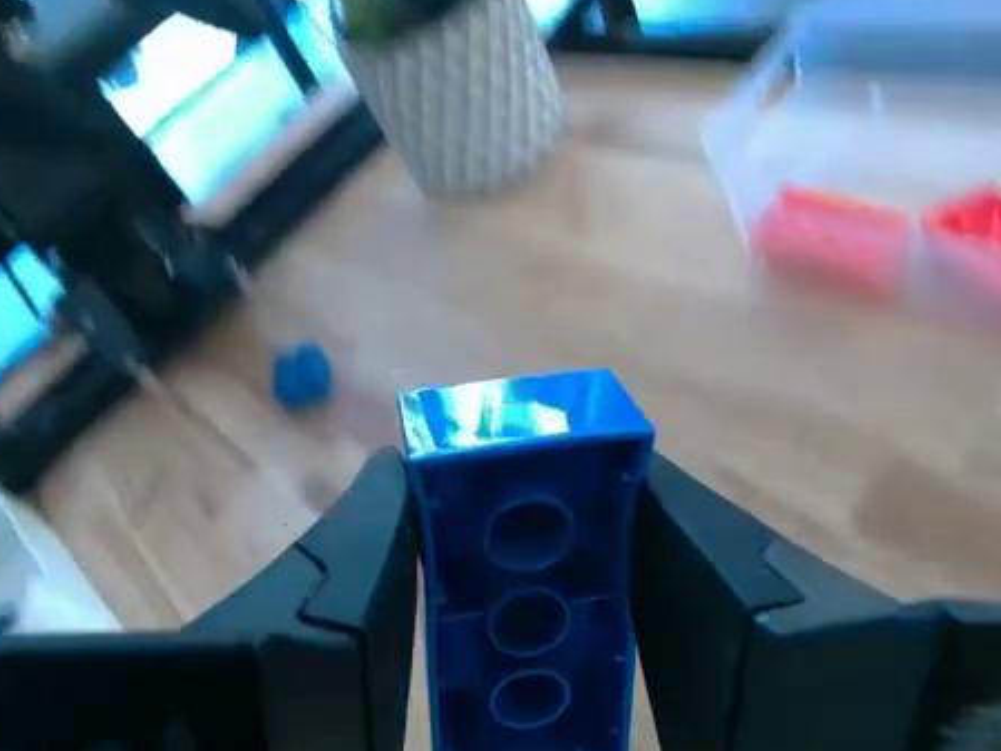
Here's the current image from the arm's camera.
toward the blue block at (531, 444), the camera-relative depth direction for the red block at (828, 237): closer
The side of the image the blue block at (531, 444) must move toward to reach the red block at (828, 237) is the right.
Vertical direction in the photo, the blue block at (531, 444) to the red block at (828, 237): up.
